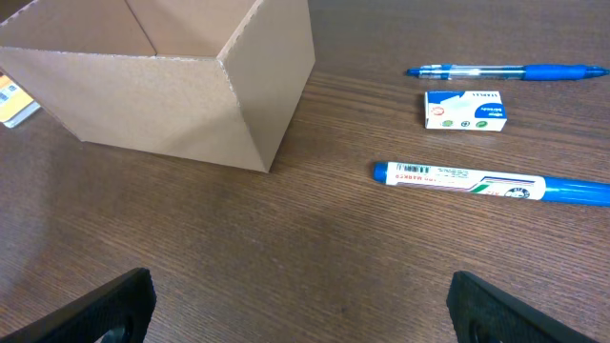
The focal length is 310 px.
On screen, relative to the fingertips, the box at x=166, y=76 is higher.
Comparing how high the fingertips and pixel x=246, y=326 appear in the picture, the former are higher.
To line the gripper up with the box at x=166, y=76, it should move 7.5cm left and 4.8cm up.
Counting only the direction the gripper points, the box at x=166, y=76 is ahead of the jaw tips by 10.2cm.
